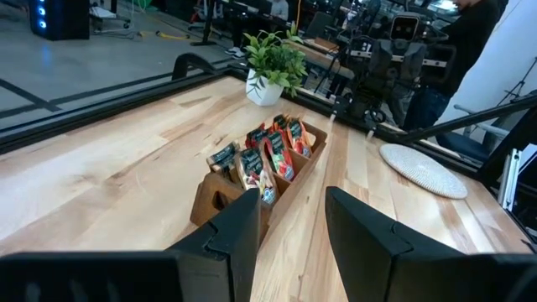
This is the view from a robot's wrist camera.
> Tell me the sideways distance I'd have to cover to line up with the wooden tray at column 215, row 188.
6.1 cm to the left
> How far in the gripper's pointing direction does the wooden tray lie beyond the fingertips?
12.5 cm
